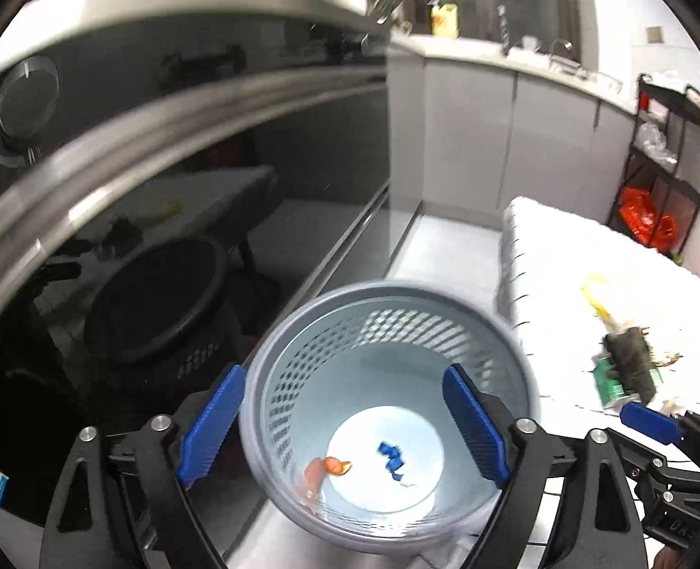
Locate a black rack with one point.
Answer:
(660, 164)

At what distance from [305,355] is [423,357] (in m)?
0.15

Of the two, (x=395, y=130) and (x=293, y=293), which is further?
(x=395, y=130)

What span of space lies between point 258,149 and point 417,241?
959 mm

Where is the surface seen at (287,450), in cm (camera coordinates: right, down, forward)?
(-6.2, 16.7, 24.7)

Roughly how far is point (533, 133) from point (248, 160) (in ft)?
3.56

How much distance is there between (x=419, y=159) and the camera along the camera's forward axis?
101.9 cm

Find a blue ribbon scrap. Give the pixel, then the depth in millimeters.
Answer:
(391, 457), 379 millimeters

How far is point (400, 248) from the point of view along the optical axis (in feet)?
3.53

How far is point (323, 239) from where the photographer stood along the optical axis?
1.484ft

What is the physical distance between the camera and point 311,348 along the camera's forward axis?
0.31 m

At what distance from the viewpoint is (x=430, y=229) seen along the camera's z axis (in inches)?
47.38

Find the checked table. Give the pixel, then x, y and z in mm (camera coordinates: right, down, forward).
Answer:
(553, 248), at (337, -60, 380)

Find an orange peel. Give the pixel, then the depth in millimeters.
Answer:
(335,466), 366 millimeters

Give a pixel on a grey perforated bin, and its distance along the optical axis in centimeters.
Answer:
(298, 350), 29.0 centimeters

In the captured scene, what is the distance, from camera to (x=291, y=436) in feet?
0.89

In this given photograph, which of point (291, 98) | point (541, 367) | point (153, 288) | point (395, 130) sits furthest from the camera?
point (395, 130)

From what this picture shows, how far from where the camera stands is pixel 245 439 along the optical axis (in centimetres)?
18.8

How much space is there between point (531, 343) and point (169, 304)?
361 mm

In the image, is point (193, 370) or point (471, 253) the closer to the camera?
point (193, 370)

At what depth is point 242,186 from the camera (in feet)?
0.85

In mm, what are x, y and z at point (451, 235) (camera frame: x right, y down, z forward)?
(441, -213, 1169)
